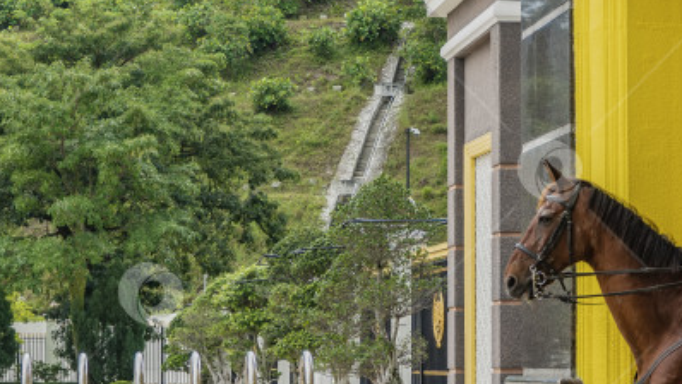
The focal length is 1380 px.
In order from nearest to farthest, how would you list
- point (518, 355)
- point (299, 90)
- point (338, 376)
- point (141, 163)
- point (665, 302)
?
1. point (665, 302)
2. point (518, 355)
3. point (338, 376)
4. point (141, 163)
5. point (299, 90)

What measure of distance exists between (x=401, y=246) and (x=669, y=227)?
687 cm

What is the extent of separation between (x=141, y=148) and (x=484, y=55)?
16649 millimetres

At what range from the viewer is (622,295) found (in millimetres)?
5108

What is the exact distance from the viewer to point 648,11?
5461mm

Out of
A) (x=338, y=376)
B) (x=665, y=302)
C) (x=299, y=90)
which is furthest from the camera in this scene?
(x=299, y=90)

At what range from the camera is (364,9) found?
50873 millimetres

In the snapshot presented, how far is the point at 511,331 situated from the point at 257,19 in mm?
43455

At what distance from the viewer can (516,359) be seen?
9.12m

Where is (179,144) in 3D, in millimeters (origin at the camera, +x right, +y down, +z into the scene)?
(-3268, -952, 27763)

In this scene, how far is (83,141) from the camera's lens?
86.8 feet

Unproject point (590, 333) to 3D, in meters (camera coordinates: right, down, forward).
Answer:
(1.00, 0.57, 5.65)

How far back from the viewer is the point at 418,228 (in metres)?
12.3

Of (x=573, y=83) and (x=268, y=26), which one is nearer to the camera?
(x=573, y=83)

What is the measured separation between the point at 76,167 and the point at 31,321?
34.0 ft

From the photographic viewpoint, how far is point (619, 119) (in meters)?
5.40

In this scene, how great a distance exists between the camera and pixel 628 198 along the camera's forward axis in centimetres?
533

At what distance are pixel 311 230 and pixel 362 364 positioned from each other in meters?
2.87

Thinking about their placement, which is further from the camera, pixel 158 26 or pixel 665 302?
pixel 158 26

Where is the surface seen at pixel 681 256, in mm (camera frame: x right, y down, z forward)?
(1224, 232, 5082)

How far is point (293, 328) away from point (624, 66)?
9.22m

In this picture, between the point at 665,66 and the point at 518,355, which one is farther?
the point at 518,355

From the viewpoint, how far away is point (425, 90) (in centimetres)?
4792
